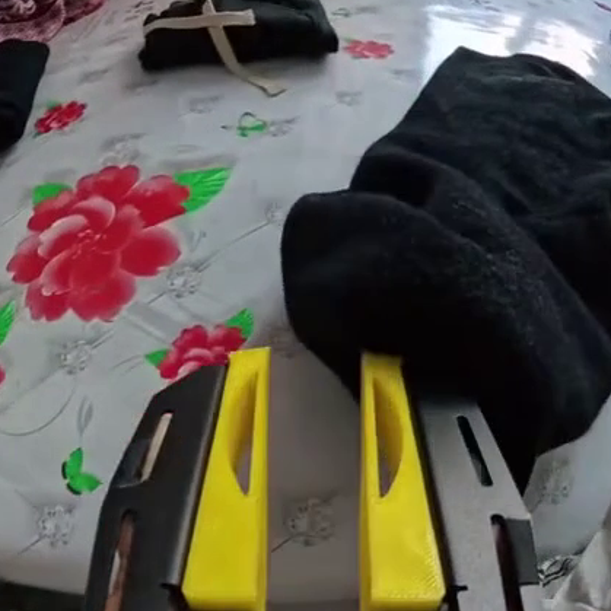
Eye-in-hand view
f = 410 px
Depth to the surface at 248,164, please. About 39.1 centimeters from the camera.
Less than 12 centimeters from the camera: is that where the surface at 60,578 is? No
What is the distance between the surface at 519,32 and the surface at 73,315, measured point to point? Around 84.5 centimeters, point to point.
